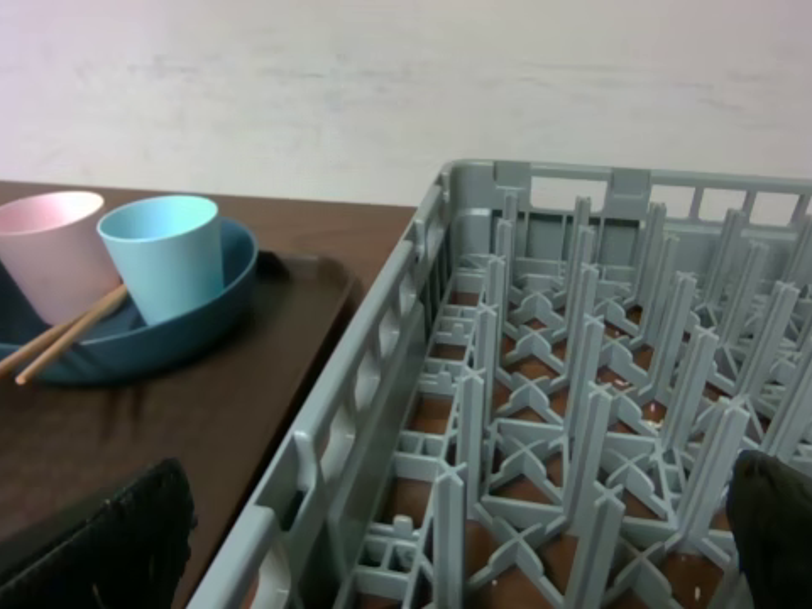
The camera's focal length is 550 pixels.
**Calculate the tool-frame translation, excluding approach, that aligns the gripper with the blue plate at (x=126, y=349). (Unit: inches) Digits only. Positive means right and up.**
(-8, -4)

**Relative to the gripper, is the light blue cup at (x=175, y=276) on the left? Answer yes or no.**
Yes

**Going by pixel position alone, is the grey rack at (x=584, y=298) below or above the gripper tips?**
Above

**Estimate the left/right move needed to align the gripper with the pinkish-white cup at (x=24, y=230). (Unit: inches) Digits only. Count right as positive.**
-12

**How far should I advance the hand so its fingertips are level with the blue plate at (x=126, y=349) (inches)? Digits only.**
9

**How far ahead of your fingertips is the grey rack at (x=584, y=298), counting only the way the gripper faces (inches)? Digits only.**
9

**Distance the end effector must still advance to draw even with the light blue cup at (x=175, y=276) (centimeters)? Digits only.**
26

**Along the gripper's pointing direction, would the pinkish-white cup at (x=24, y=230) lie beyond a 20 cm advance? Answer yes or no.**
Yes

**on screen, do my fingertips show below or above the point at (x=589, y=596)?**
Above

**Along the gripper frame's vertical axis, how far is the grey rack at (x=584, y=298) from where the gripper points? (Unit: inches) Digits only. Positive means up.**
-3

